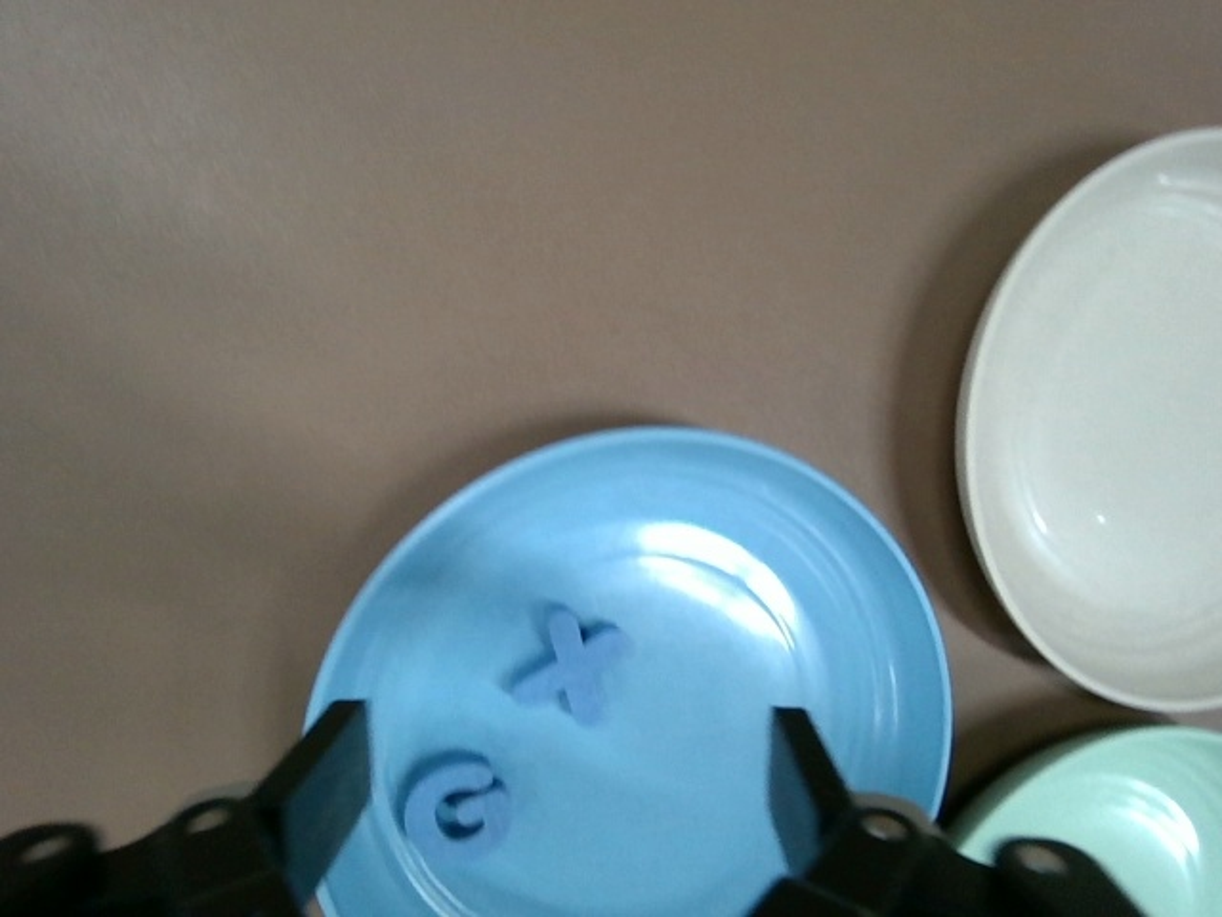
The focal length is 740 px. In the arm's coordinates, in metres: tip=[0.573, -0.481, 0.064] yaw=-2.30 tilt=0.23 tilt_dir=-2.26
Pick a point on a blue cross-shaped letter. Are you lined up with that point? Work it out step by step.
Blue cross-shaped letter: at (583, 654)
Spot straight below the gripper: (538, 662)
Error right in the image: about 0.013 m
Error up in the image: about 0.002 m
Image right, in the arm's axes = (cos(yaw), sin(yaw)) = (cos(-2.30), sin(-2.30)) = (-0.666, -0.746)
Image up, in the arm's axes = (-sin(yaw), cos(yaw)) = (0.746, -0.666)
Move = error right * image right + error up * image up = 0.013 * (-0.666, -0.746) + 0.002 * (0.746, -0.666) = (-0.007, -0.011) m
Goal = tip + move = (0.573, -0.481) + (-0.007, -0.011) = (0.566, -0.492) m
Length of the move = sqrt((-0.007)^2 + (-0.011)^2) = 0.013 m
Lined up (within 0.02 m)? 0.013 < 0.02, so yes
